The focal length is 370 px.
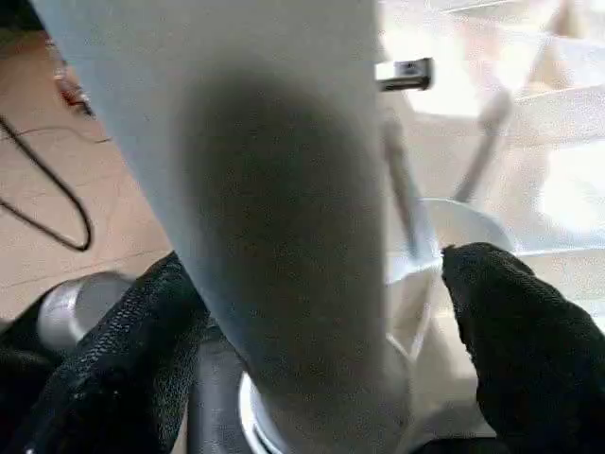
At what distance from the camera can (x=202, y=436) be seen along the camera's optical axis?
17.7 centimetres

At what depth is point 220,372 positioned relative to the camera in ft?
0.65

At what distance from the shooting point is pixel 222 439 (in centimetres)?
17.6

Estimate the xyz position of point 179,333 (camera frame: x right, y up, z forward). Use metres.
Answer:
(-0.023, -0.020, 0.072)

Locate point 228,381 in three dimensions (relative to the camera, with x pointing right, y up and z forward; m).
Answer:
(-0.037, -0.078, 0.194)

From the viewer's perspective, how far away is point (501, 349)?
0.233ft

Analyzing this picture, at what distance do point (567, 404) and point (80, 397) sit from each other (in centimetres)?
7.5

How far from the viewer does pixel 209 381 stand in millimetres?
196

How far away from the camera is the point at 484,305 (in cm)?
7.8

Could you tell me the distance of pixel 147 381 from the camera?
0.06 meters

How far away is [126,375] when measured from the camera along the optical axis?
0.198ft
